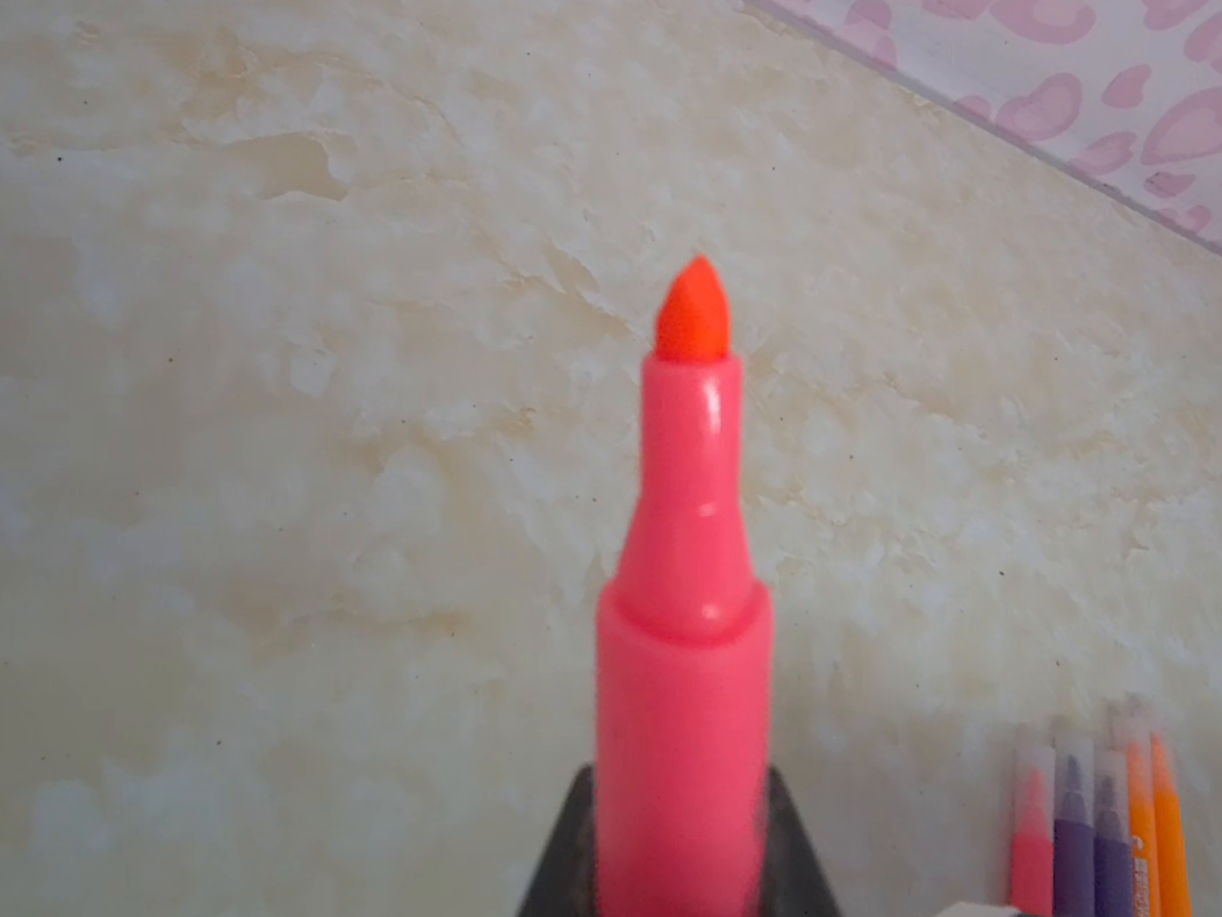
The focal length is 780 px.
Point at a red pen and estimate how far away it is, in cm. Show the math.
Position in the image: (682, 896)
Opposite edges: (598, 659), (770, 661)
Apparent size = √((770 − 598)² + (661 − 659)²) = 172 px
Real size ≈ 1.4 cm
Depth = focal length × real size / apparent size = 780 × 1.4 / 172 = 6.3 cm
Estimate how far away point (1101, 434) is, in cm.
47.6
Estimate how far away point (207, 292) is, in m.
0.27
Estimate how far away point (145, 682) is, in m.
0.21
